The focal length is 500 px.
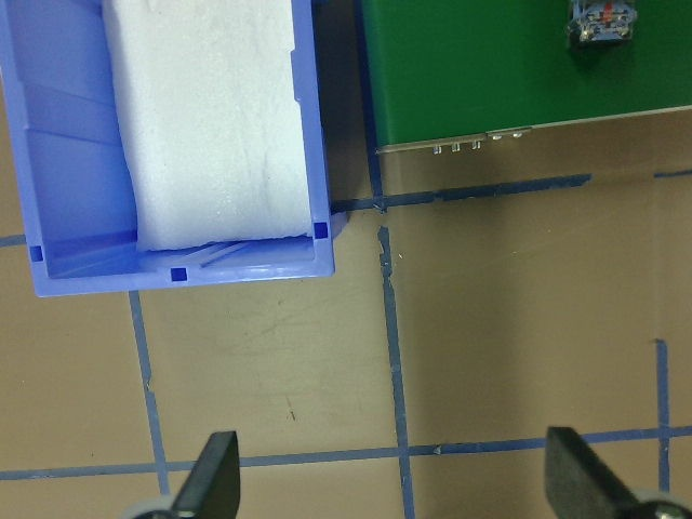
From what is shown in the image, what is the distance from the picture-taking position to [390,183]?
0.445 m

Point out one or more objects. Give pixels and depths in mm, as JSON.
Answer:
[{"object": "blue bin", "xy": [64, 161], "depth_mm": 354}]

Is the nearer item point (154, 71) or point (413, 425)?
point (154, 71)

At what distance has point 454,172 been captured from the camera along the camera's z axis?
1.445ft

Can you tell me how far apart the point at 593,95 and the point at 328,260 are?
225mm

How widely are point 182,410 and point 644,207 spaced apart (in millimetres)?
465

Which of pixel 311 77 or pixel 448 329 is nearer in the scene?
pixel 311 77

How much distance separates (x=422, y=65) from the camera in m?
0.361

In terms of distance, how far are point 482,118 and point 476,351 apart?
21.3 centimetres

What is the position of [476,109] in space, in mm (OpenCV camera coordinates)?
(92, -110, 363)

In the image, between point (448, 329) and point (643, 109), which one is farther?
point (448, 329)

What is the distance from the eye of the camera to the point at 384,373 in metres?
0.471

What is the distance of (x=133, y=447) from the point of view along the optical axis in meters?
0.498

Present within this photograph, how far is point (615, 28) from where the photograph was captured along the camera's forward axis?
13.59 inches

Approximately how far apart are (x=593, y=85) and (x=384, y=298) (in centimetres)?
23.7

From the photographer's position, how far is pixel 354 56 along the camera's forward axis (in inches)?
16.96

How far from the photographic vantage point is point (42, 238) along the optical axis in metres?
0.329

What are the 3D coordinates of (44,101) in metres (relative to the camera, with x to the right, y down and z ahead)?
(-0.206, -0.109, 0.339)
